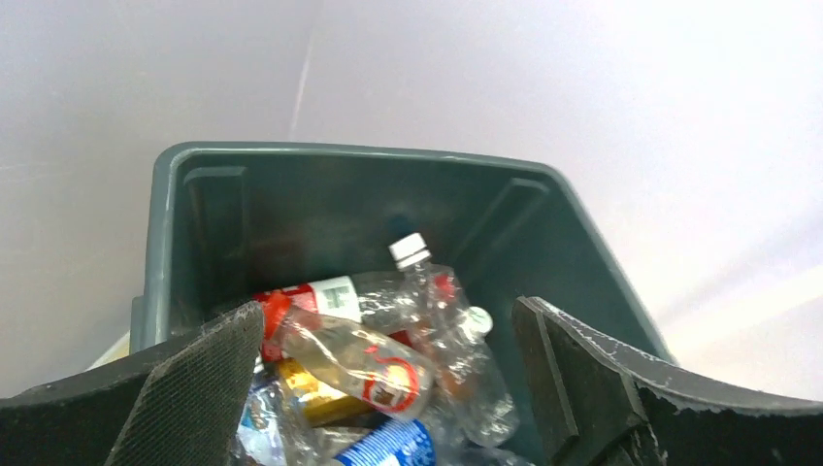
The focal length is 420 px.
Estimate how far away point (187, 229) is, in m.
0.261
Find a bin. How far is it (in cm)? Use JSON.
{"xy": [279, 214], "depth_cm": 31.4}
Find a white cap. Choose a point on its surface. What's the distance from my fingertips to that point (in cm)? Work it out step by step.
Where the fingertips would meet: pixel (395, 305), depth ≈ 14.8 cm
White cap: pixel (410, 251), depth ≈ 37.1 cm
Ahead = object depth - fingertip depth = 37.1 - 14.8 = 22.3 cm
Right of the fingertips ≈ 0.1 cm
Down from the fingertips ≈ -1.1 cm
Total distance = √(ahead² + right² + down²) = √(22.3² + 0.1² + (-1.1)²) = 22.3 cm
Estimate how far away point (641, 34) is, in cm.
42.1
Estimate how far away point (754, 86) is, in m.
0.412
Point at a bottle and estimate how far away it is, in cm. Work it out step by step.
Pixel: (355, 359)
Edge pixels: (329, 384), (359, 324)
Size in pixels = √((359 - 329)² + (384 - 324)²) = 67 px
Real size ≈ 5.3 cm
Depth = focal length × real size / size in pixels = 420 × 5.3 / 67 = 33.2 cm
